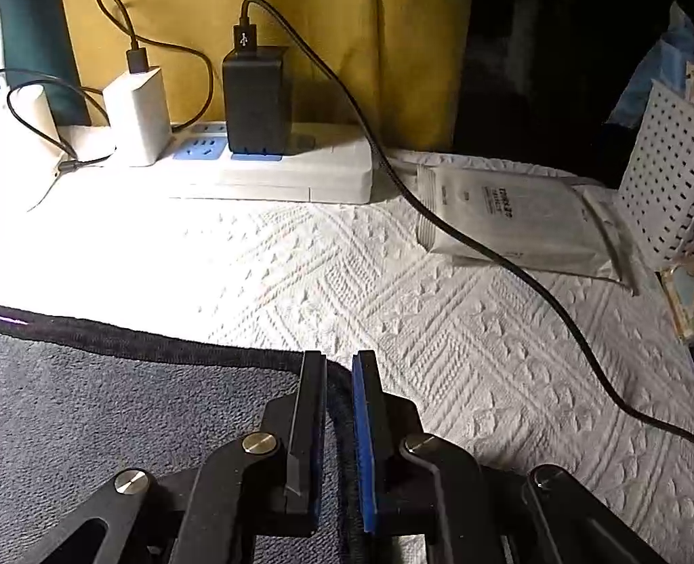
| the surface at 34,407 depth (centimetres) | 14.4 |
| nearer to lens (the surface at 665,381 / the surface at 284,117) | surface at 665,381 |
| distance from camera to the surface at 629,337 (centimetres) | 20.0 |
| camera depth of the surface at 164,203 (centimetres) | 26.1 |
